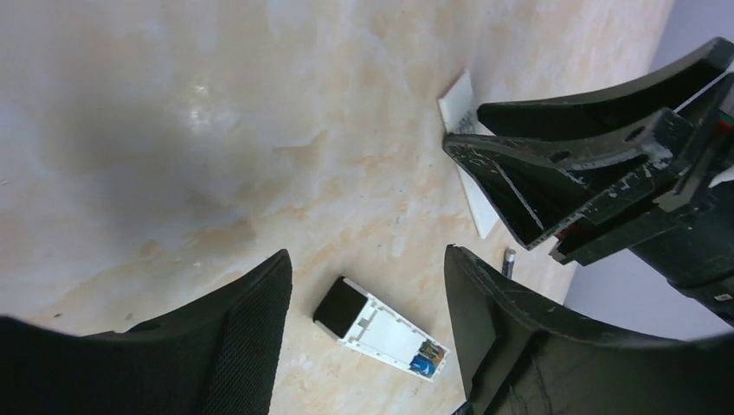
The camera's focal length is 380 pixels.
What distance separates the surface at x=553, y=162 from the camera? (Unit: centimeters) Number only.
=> 17.0
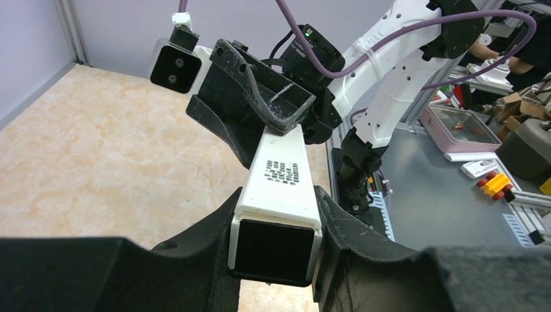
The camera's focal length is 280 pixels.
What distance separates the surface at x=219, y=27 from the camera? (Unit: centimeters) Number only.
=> 74.5
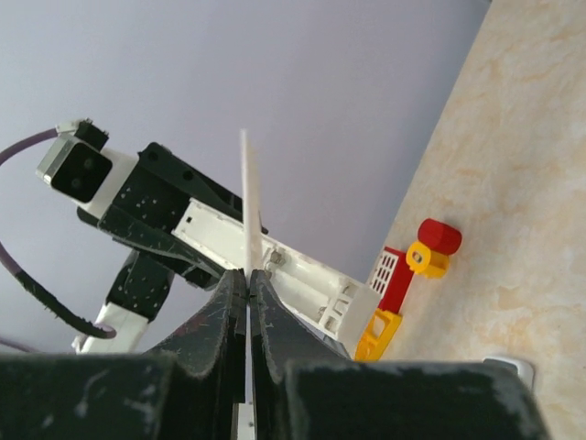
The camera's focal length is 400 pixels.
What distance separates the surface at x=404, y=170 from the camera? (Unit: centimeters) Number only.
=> 82.4
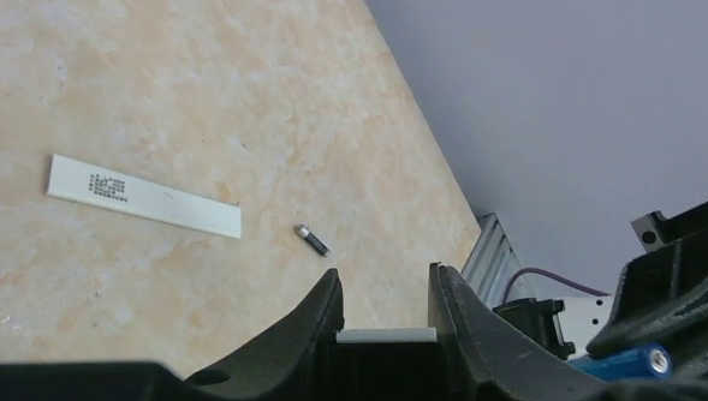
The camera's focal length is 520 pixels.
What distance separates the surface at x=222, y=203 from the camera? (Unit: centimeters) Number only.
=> 44.7
